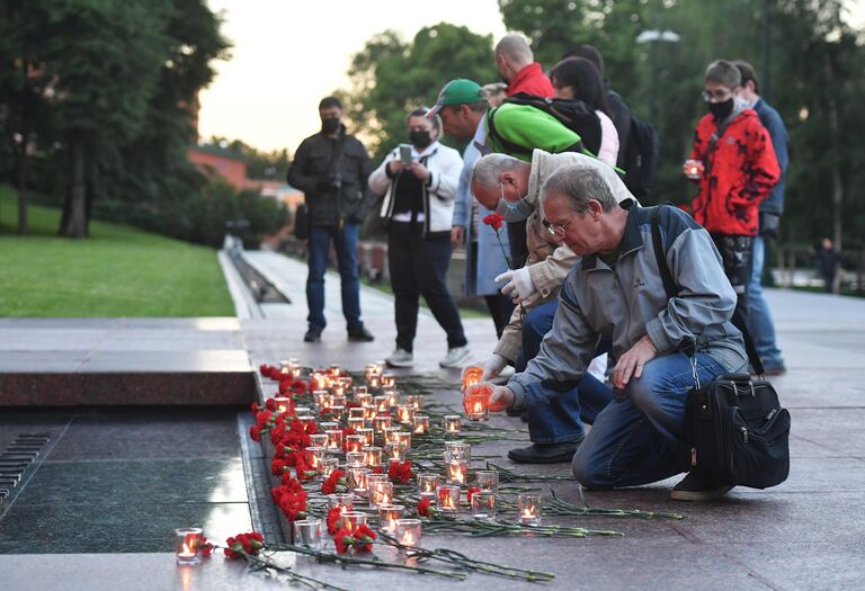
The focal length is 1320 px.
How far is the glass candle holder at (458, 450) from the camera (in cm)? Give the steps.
Edge pixels: (443, 452), (471, 452)
True size ≈ 10.4 cm
Size in pixels = 471 - 443 = 28 px
Distance from the camera = focal length * true size / size in pixels = 1320 * 10.4 / 28 = 490.3 cm
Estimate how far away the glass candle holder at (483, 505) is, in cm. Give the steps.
Edge pixels: (483, 491), (483, 520)
True size ≈ 9.5 cm
Size in pixels = 520 - 491 = 29 px
Distance from the camera = focal length * true size / size in pixels = 1320 * 9.5 / 29 = 432.4 cm
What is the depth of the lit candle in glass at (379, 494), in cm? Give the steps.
Edge pixels: (376, 481), (376, 508)
True size ≈ 9.0 cm
Size in pixels = 508 - 481 = 27 px
Distance from the camera = focal length * true size / size in pixels = 1320 * 9.0 / 27 = 440.0 cm
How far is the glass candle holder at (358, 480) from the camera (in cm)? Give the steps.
Edge pixels: (357, 467), (357, 494)
True size ≈ 9.5 cm
Size in pixels = 494 - 467 = 27 px
Distance from the camera = focal length * true size / size in pixels = 1320 * 9.5 / 27 = 464.4 cm
